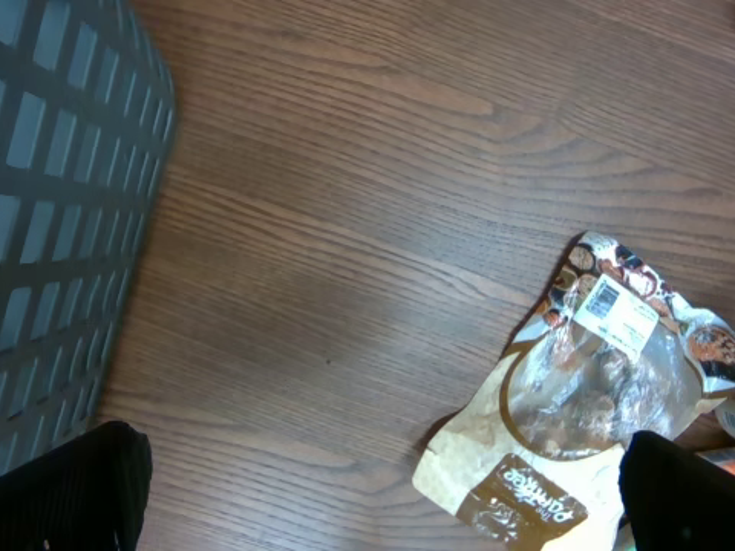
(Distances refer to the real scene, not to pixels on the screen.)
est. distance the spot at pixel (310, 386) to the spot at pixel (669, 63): 362 millimetres
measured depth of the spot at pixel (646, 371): 336 millimetres
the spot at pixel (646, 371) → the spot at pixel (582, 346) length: 45 millimetres
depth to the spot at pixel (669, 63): 364 millimetres
